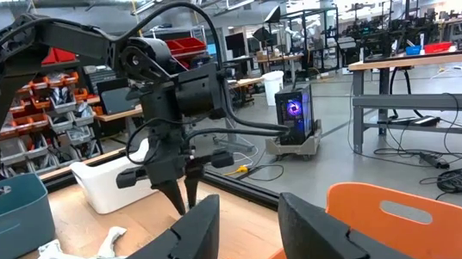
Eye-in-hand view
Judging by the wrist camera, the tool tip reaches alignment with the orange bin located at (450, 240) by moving down.
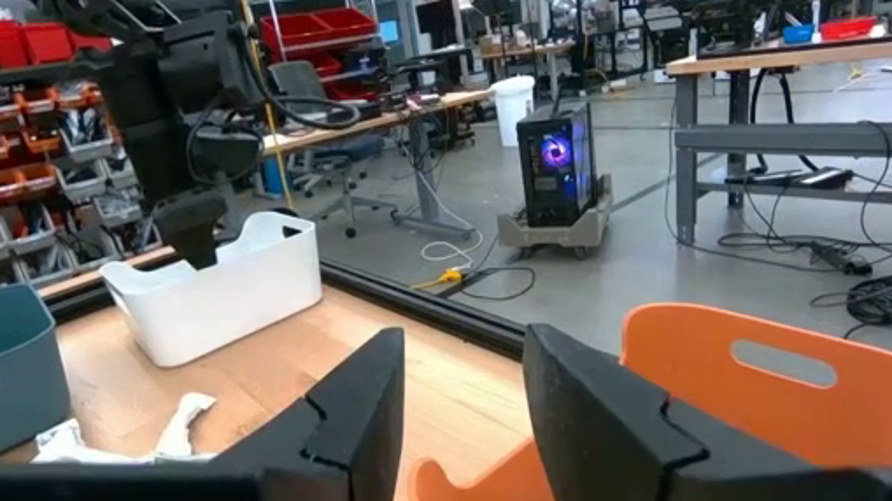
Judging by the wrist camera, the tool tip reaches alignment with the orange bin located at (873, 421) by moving down.
